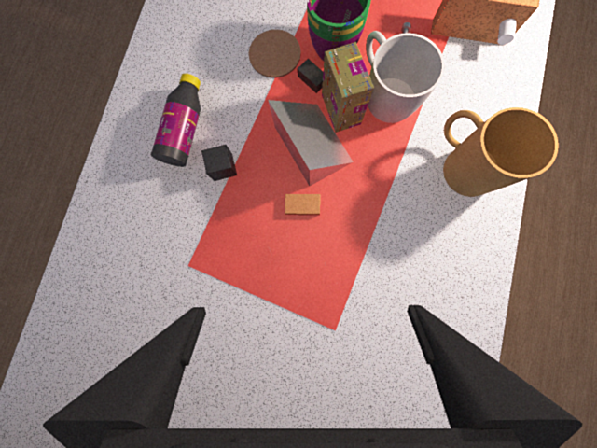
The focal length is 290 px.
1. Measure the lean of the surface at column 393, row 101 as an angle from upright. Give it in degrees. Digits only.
1
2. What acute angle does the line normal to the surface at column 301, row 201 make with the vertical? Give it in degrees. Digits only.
0
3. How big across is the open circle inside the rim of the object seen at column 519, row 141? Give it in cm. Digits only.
8.2
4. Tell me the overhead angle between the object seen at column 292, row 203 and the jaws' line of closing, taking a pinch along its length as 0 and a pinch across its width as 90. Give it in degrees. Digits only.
2
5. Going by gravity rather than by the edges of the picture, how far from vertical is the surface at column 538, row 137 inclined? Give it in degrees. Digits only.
1
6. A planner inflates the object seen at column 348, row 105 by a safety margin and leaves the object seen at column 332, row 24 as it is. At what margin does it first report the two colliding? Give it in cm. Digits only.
2.9
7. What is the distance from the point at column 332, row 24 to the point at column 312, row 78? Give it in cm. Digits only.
8.4
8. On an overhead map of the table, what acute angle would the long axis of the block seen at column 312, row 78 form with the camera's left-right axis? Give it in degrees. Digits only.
45
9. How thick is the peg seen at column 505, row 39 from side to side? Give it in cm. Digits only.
2.1
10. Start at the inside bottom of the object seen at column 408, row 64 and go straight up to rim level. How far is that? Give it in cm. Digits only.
8.2
